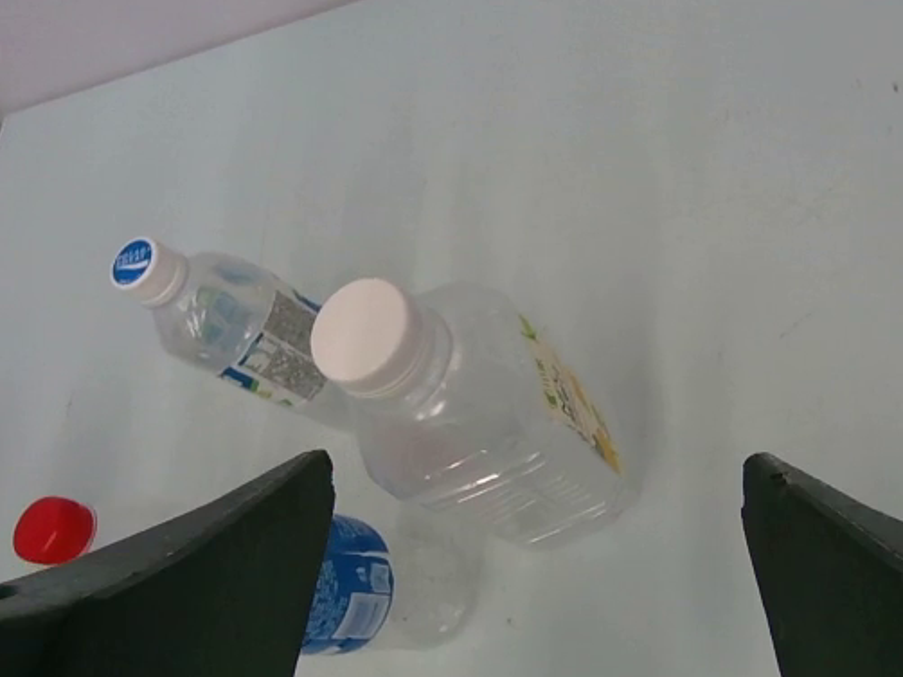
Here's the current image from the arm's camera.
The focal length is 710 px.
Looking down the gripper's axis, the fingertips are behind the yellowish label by 112 millimetres.
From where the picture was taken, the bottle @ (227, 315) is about 365 millimetres away.
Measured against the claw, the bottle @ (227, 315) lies left.
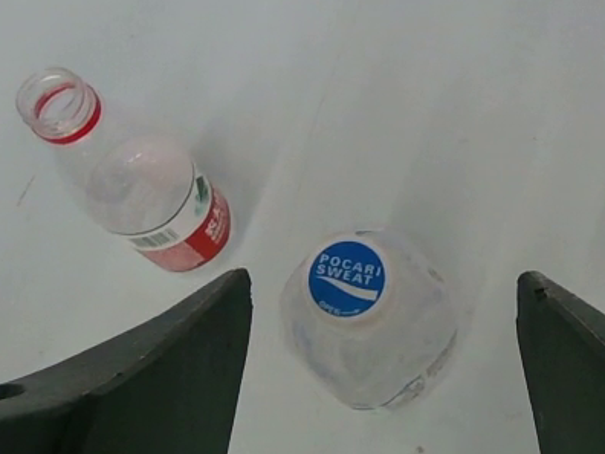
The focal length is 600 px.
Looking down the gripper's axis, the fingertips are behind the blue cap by 23 millimetres.
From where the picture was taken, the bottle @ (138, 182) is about 300 millimetres away.
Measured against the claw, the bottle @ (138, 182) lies left.
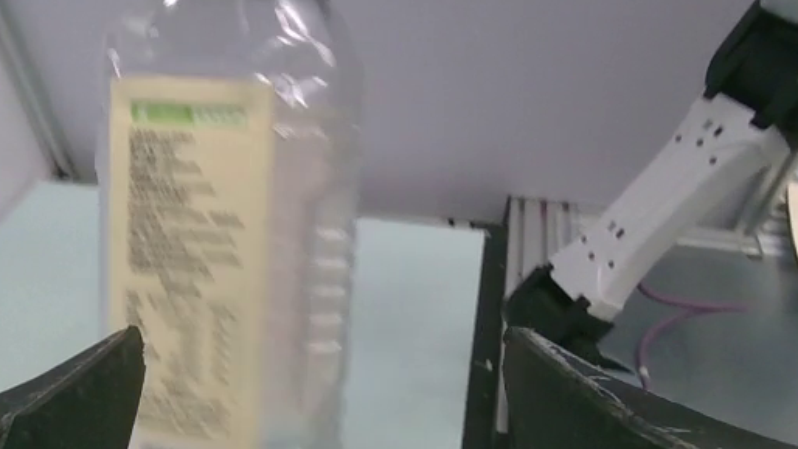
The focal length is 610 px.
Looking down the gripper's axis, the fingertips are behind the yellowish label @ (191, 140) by 61 millimetres.
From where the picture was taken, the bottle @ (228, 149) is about 176 millimetres away.
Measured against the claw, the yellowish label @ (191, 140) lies left.
